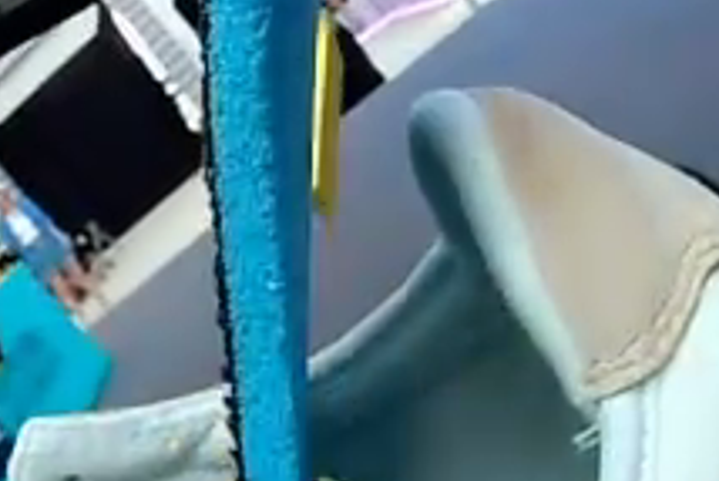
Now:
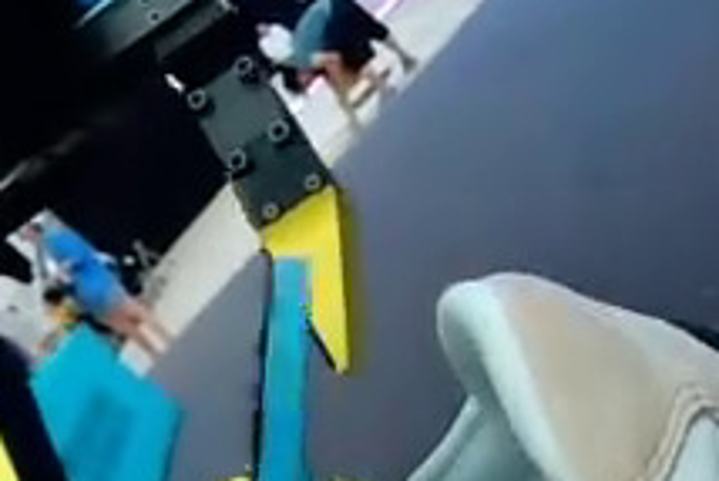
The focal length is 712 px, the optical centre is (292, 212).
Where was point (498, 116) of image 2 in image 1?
hidden
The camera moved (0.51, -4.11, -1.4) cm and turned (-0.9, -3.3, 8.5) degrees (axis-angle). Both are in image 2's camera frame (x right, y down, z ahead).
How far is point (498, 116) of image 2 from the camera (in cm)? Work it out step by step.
In image 1: hidden, so can't triangulate
Estimated depth ~ 55.7 cm
